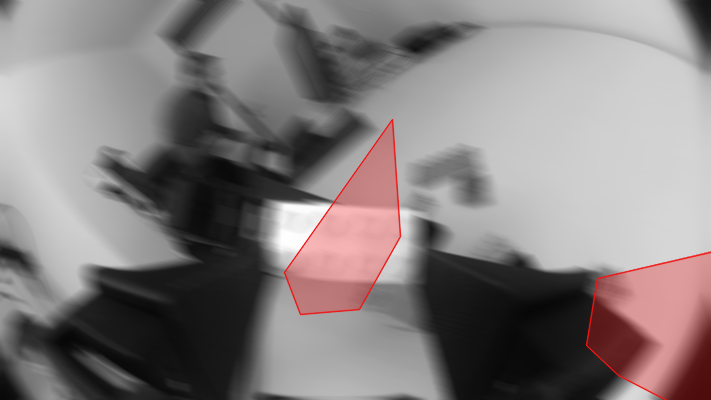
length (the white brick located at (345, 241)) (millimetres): 70
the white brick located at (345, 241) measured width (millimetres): 35
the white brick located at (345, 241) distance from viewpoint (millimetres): 113
